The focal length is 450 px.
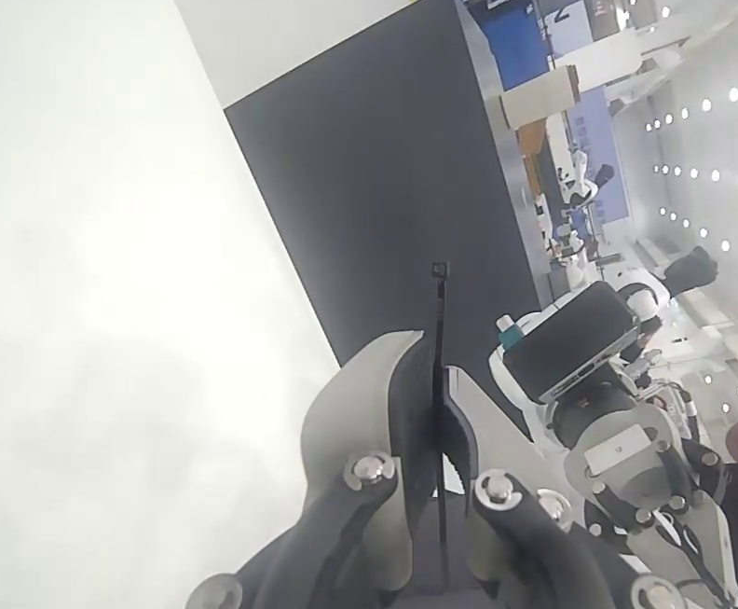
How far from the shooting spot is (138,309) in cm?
39.5

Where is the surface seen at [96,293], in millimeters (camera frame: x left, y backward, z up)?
(205, -370, 7)

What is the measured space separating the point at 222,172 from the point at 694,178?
7591 mm

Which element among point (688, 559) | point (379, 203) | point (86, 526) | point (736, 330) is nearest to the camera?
point (688, 559)

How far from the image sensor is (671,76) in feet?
19.65

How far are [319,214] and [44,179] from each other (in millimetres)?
506

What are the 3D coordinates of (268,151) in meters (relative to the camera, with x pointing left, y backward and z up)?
(0.169, -0.848, 0.259)

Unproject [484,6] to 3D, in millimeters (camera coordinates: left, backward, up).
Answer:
(-1351, -5542, 3483)

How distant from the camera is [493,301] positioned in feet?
2.52

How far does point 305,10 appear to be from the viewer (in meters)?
2.42

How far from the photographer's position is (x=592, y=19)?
18.755 feet

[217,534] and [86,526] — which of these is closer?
[86,526]

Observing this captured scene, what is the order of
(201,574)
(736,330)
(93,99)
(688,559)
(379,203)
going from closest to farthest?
1. (688,559)
2. (201,574)
3. (93,99)
4. (379,203)
5. (736,330)

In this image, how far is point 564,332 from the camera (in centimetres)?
21.5

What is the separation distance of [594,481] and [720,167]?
7765mm

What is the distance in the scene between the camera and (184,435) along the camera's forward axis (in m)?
0.39

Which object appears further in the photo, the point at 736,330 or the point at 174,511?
the point at 736,330

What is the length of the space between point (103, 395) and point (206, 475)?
4.19 inches

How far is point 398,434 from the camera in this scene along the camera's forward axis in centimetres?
10.7

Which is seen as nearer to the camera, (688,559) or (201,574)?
(688,559)

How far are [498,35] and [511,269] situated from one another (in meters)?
5.90

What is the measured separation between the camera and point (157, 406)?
1.242ft

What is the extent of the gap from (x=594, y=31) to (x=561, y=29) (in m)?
0.48
